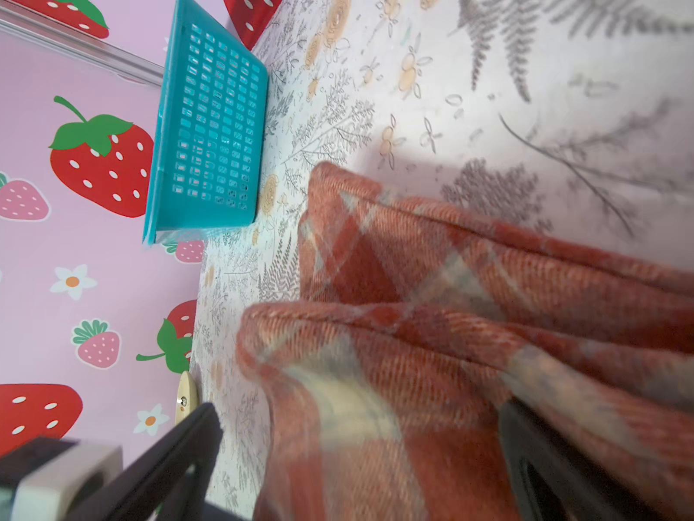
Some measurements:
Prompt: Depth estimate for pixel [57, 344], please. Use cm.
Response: I'd say 57.1 centimeters.

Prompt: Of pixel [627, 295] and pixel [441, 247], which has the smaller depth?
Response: Going with pixel [627, 295].

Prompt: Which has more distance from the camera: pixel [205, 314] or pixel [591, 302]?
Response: Pixel [205, 314].

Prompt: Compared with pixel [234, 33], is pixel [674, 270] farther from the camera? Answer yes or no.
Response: no

